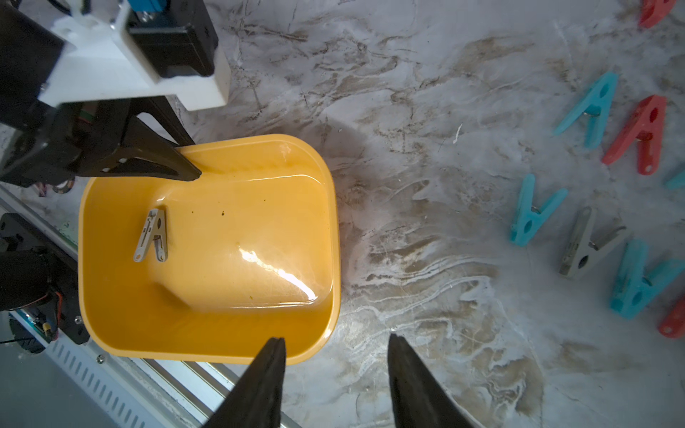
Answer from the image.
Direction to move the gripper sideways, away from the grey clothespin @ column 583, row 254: left.
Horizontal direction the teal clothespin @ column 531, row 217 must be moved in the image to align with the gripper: left.
